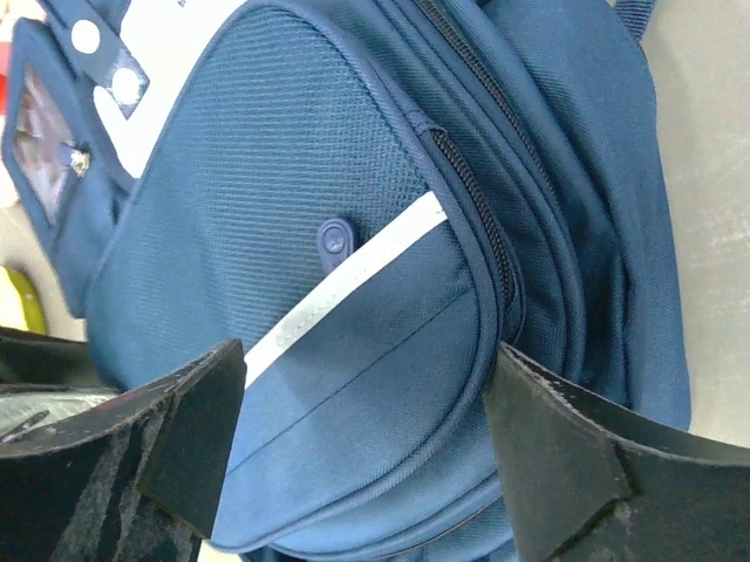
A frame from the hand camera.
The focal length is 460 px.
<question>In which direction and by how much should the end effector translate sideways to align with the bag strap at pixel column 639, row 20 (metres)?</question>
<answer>Right: 0.103 metres.</answer>
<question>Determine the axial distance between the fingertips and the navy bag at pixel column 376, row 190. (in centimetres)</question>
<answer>1.9 centimetres.</answer>
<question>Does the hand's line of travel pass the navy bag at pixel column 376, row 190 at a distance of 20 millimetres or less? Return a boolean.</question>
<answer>False</answer>
